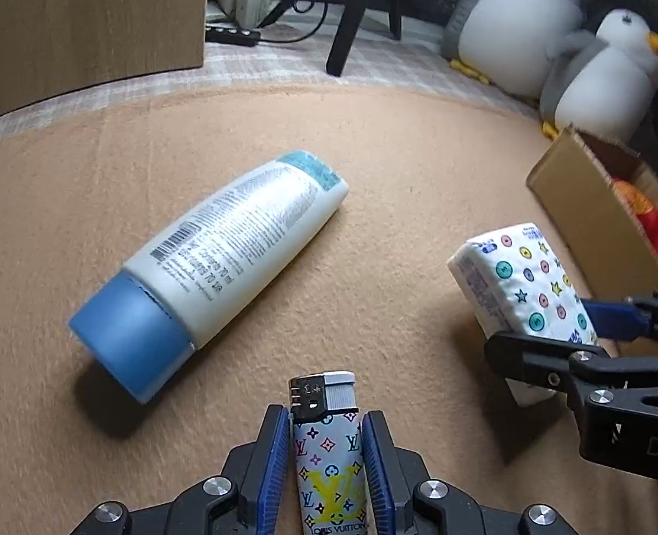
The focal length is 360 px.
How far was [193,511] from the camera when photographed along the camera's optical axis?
0.198 feet

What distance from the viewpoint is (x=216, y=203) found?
5.67 inches

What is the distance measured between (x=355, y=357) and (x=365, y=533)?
0.072 meters

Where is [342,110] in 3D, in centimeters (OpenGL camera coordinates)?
(1.0, 11.7, -25.3)

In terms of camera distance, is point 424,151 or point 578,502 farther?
point 424,151

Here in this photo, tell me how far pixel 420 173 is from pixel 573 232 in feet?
0.402

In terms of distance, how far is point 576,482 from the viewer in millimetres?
134

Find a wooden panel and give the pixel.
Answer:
(28, 8)

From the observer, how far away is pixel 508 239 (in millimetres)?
146

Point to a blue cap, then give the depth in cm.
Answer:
(132, 335), 10.5 cm

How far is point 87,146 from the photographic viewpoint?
18.7 cm

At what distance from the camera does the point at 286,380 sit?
13.7 cm

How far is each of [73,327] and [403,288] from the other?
0.143 meters

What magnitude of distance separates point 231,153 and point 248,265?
9.9cm

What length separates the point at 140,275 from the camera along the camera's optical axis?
115 mm

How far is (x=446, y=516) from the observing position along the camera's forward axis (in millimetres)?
60

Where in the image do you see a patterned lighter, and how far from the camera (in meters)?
[332, 499], 0.102 meters

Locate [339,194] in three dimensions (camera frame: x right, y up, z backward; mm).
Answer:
(5, 36, -179)

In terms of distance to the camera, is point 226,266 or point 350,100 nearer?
point 226,266

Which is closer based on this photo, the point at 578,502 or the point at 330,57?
the point at 578,502
